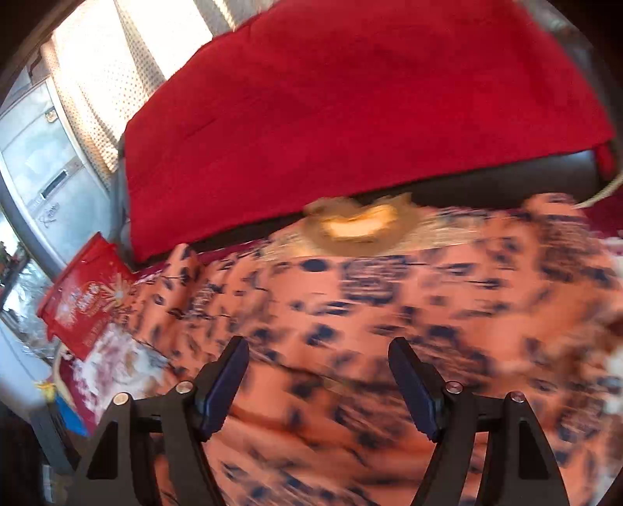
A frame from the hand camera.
Depth of the collar near (358, 226) from the viewer in cm? Digits only.

24.8

For this image, is the spot at (247, 281) less than 40 cm away from the camera? (Y/N)

Y.

Tell me the distance from the camera to the spot at (171, 140). Answer in cm. Digits only.

40.5

Between the blouse near (389, 331) and the spot at (176, 354), which is further from where the shot was taken?

spot at (176, 354)

Quick one: depth of the spot at (343, 163) in cm? Digits only.

30.5

what is distance of the spot at (349, 415) to the camera
Answer in cm. Digits only.

12.7

Need to know how much deeper the spot at (422, 191) is than the spot at (294, 455). Answer in cm. Digits only.

15.9

